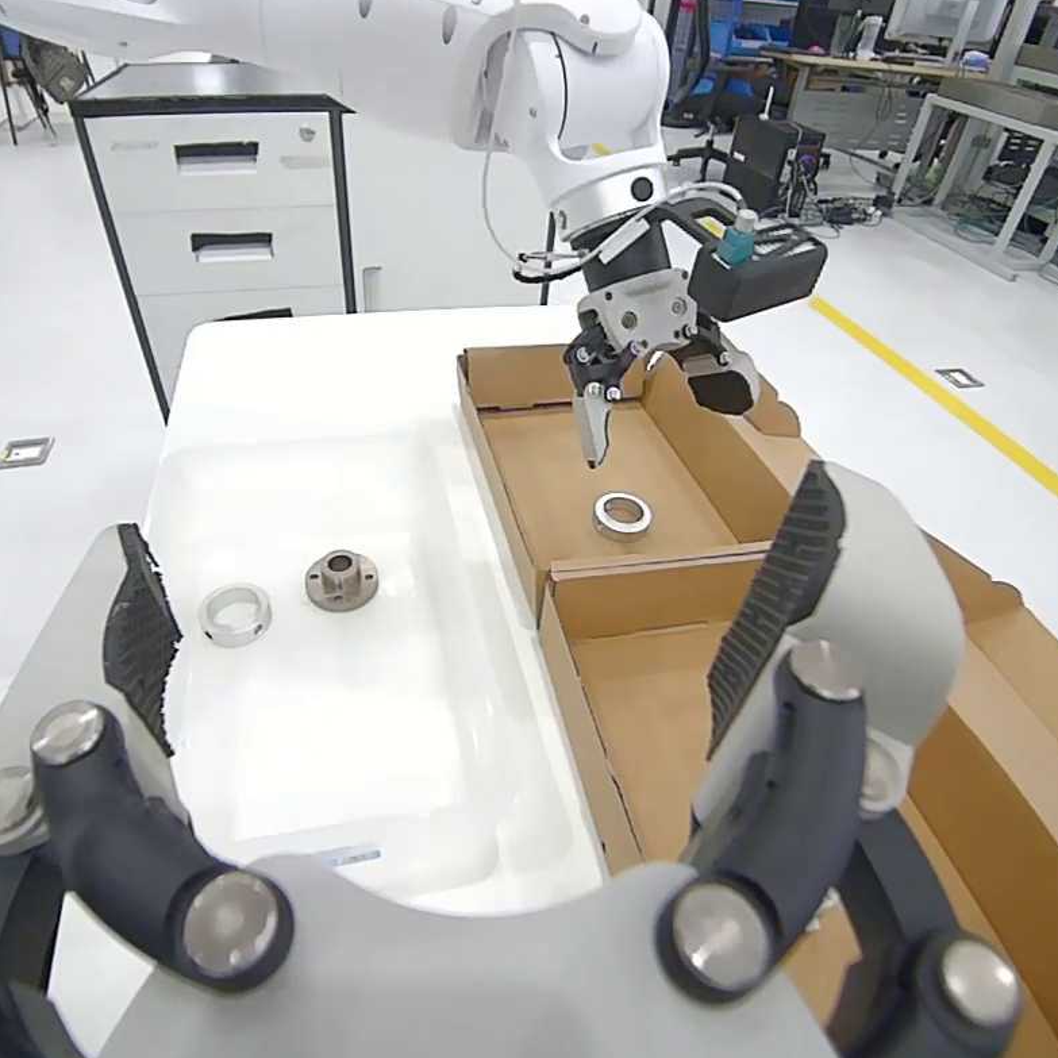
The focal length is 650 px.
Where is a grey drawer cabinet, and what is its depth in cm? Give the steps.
Location: (219, 203)
Endpoints: (112, 248), (346, 177)
Apparent span = √((346 − 112)² + (248 − 177)²) = 245 px
Actual span ≈ 38.7 cm
Distance = focal length × actual span ÷ apparent span = 650 × 38.7 ÷ 245 = 102.7 cm
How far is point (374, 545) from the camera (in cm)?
54.7
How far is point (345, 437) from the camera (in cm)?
66.2
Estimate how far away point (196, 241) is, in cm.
107.1
